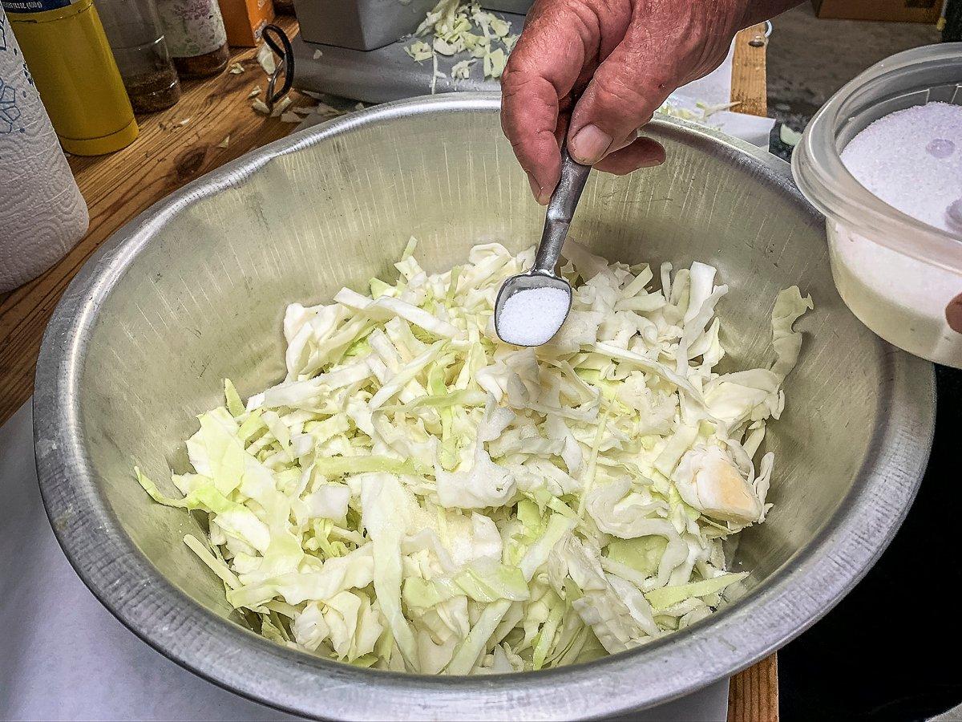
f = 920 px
Could you work out the distance between the point at (294, 429) and the metal measuring spoon seen at (548, 241)? Roughly is fine. 14 centimetres
Could you work out the distance between the point at (559, 52) and the point at (511, 361)? Roughly is fine. 13 centimetres
Distance of the metal measuring spoon seen at (548, 241) from the lens? Roughly is fine. 39 centimetres
The point at (511, 361) — depth? Roughly is fine. 41 centimetres
How far into the scene is the point at (689, 173), counting from the camera? Roughly is fine. 42 centimetres
How far away does the point at (294, 429) sit from the point where this was shot? Roughly is fine. 41 centimetres
How much distance separates the camera from the point at (559, 52)? Roughly is fine. 38 centimetres
